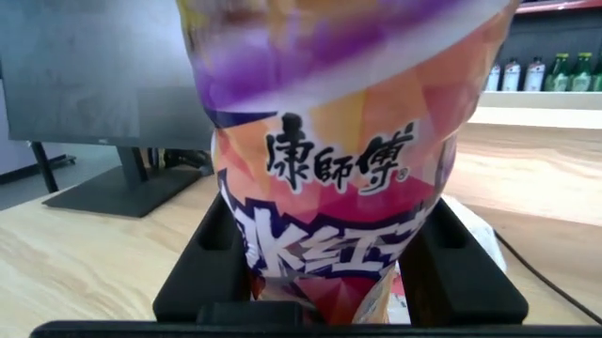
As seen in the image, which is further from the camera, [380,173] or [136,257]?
[136,257]

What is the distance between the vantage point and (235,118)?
2.18 inches

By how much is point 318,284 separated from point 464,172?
472mm

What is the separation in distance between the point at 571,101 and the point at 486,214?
0.624 feet

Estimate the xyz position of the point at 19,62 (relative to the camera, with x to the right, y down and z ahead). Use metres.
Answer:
(-0.523, -0.196, 0.566)

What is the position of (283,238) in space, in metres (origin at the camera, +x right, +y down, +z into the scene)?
(-0.004, 0.016, 0.068)

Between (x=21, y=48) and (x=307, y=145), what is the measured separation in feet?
2.466

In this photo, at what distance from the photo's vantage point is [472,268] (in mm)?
74

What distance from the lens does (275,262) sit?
0.074 m

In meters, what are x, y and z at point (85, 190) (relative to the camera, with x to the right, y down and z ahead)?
(-0.425, 0.043, 0.601)

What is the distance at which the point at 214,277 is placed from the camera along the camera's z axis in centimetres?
7.3

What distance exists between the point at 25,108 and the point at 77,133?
0.124 metres

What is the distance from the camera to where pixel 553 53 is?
4.941 feet

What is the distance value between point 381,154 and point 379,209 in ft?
0.043

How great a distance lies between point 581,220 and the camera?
1.406 feet

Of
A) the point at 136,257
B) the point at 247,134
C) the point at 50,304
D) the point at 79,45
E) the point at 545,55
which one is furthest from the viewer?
the point at 545,55

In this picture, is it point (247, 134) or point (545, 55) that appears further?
point (545, 55)

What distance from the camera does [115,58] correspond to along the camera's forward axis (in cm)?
51.8

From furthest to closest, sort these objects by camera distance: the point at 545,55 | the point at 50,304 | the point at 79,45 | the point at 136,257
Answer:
the point at 545,55
the point at 79,45
the point at 136,257
the point at 50,304

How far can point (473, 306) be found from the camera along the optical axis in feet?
0.215

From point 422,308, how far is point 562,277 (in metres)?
0.369

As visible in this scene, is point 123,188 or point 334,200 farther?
point 123,188

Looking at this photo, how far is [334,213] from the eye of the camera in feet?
0.206
